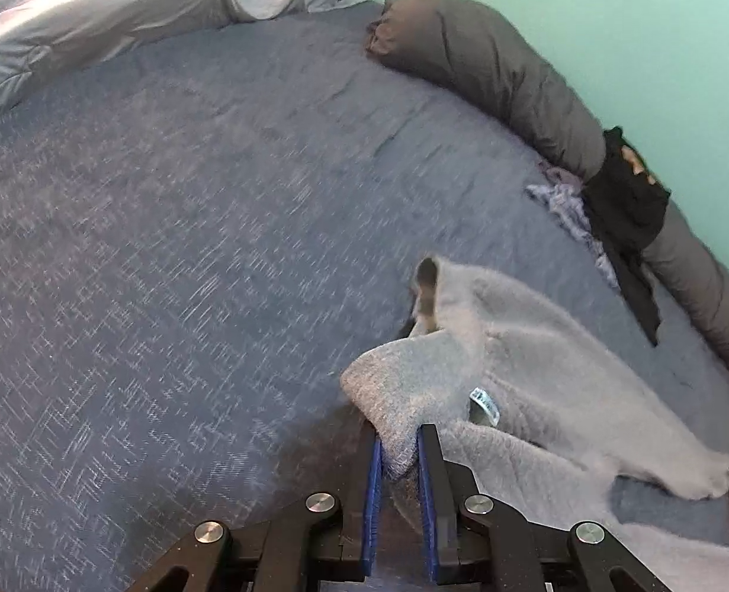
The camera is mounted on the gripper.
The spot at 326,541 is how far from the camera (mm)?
I'd say 65mm.
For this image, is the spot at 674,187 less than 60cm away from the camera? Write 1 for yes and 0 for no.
0
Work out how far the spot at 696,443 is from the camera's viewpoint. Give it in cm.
It's 48cm away.
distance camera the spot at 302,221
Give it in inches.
Estimated at 14in.
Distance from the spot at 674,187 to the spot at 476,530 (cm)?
About 141cm apart.
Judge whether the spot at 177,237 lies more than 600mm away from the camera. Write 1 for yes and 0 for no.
0
